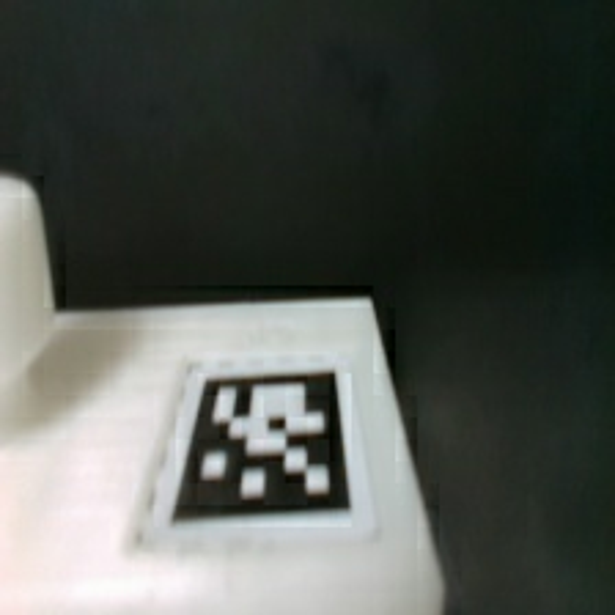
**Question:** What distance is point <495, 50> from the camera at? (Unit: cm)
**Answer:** About 8.4 cm

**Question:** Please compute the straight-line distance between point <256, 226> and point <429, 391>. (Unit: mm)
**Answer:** About 43 mm

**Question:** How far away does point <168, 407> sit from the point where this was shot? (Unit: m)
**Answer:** About 0.068 m

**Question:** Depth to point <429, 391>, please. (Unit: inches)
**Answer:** About 3.8 in

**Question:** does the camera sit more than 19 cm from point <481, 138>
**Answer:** No

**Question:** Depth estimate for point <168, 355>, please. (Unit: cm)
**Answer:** About 7.7 cm

